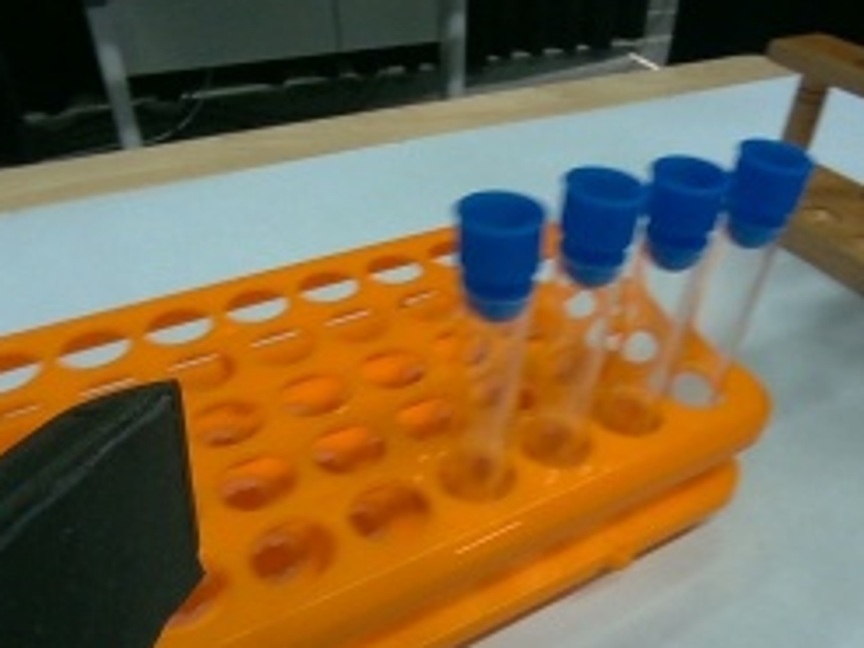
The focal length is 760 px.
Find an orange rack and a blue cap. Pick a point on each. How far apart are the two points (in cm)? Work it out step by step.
Orange rack: at (365, 569), depth ≈ 15.5 cm
Blue cap: at (501, 215), depth ≈ 13.5 cm
Offset across the image ≈ 7.3 cm
Depth offset = 15.5 − 13.5 = 2.0 cm
Distance = √(offset across the image² + depth offset²) = √(7.3² + 2.0²) = 7.6 cm
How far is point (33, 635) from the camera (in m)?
0.061
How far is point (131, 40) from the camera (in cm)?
149.2
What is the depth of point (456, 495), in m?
0.175
